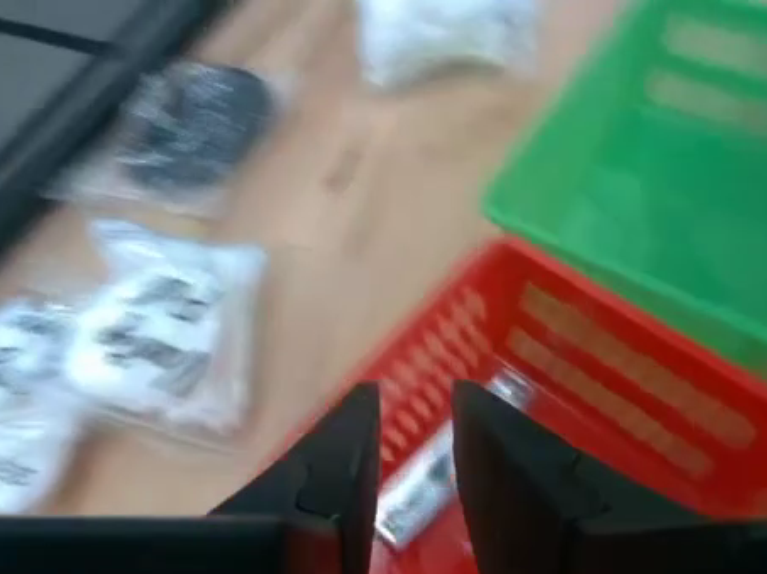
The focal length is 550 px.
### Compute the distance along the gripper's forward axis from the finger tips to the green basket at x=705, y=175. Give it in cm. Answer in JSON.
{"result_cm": 16.2}

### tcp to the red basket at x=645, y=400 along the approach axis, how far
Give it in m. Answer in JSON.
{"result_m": 0.061}

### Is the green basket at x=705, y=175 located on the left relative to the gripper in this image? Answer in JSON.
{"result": false}

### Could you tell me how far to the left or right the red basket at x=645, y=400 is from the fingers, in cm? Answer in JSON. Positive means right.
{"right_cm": 7.9}

